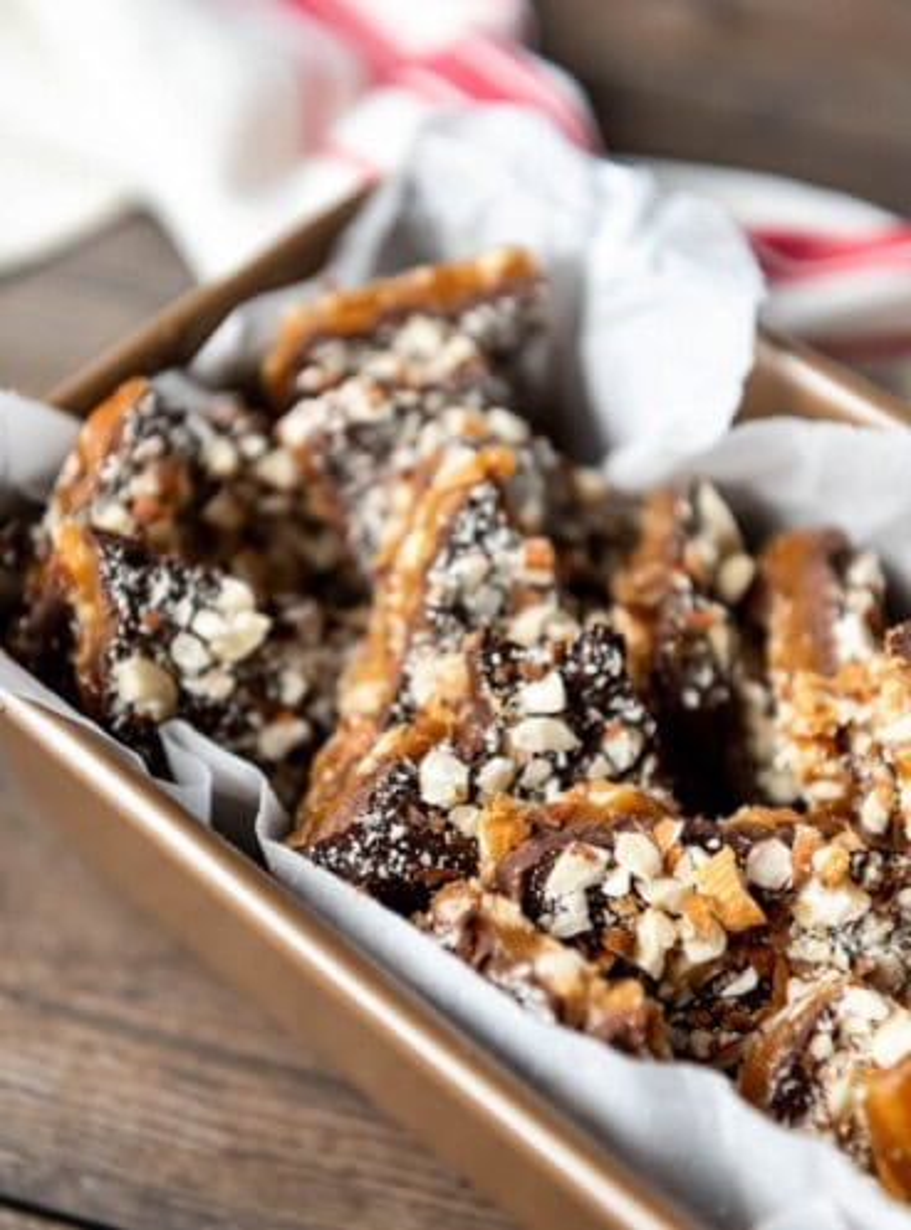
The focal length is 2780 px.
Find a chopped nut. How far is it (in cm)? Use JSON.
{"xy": [729, 892], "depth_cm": 36.1}
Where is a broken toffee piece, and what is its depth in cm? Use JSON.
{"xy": [466, 689], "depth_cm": 38.5}
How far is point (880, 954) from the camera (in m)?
0.37
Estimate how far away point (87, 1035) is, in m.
0.42
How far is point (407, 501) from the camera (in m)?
0.42
